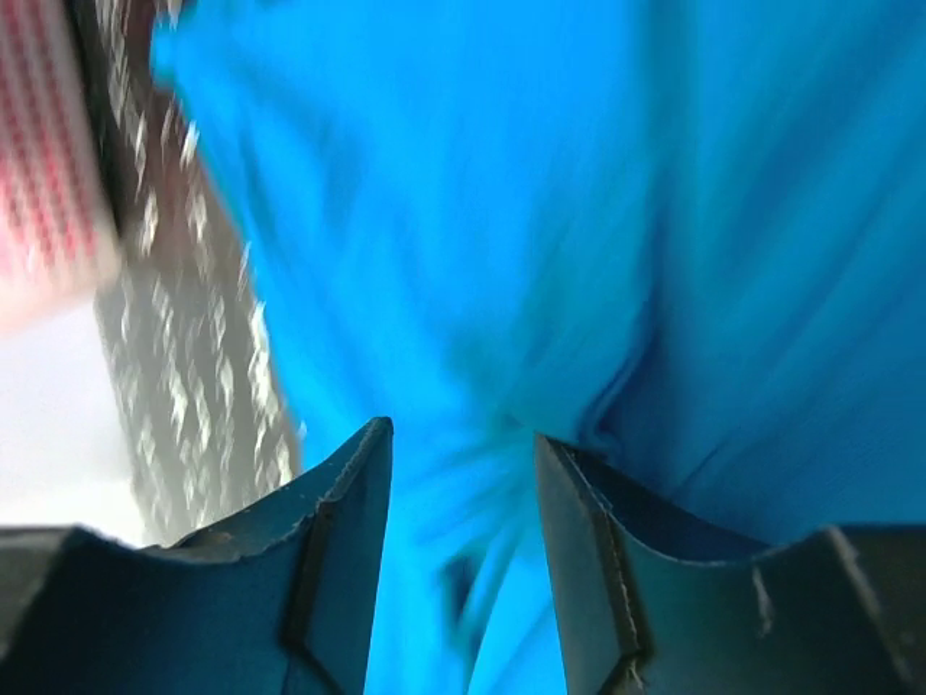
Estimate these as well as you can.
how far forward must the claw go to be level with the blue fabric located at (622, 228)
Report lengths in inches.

0.6

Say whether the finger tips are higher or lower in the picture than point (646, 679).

higher

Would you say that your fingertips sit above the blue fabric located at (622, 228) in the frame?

no

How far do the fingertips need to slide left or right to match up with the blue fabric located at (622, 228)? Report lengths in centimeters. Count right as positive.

3.4

